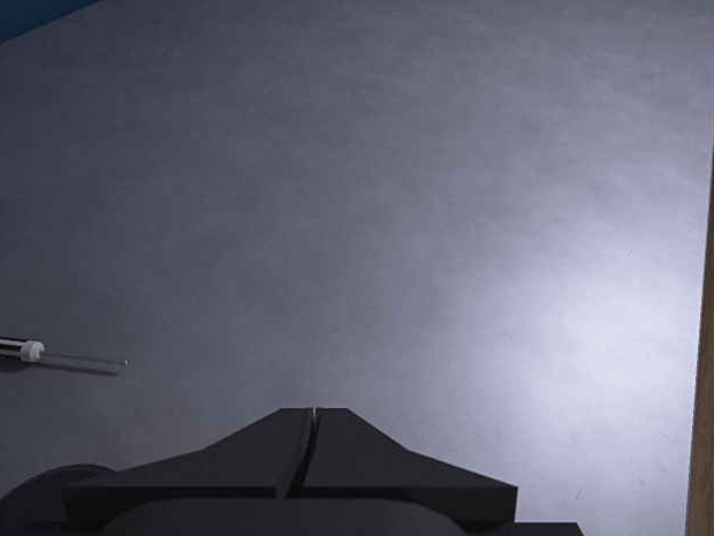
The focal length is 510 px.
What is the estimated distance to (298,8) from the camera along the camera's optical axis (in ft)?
2.70

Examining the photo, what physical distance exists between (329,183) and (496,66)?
1.103 ft

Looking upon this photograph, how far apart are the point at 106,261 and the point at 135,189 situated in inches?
3.85

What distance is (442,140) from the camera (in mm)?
566

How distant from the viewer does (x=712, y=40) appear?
2.451 feet

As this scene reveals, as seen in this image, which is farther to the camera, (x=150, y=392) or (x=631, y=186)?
(x=631, y=186)

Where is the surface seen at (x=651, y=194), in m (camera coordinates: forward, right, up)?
(0.502, 0.289, 0.073)

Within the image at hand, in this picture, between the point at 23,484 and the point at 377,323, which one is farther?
the point at 377,323

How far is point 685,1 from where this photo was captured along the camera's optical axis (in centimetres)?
85.2

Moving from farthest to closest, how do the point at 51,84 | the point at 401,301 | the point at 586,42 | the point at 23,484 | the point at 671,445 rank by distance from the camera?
1. the point at 586,42
2. the point at 51,84
3. the point at 401,301
4. the point at 671,445
5. the point at 23,484

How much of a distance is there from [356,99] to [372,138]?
0.288 ft

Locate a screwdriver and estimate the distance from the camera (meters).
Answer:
[32,350], 0.358 meters

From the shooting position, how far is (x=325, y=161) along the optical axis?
0.54 meters

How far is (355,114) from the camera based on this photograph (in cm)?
60.1

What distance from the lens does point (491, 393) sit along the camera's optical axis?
35.2 centimetres

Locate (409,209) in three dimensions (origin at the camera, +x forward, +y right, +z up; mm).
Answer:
(485, 50, 56)

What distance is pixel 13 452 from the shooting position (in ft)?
1.05

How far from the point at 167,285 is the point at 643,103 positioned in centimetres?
58.6
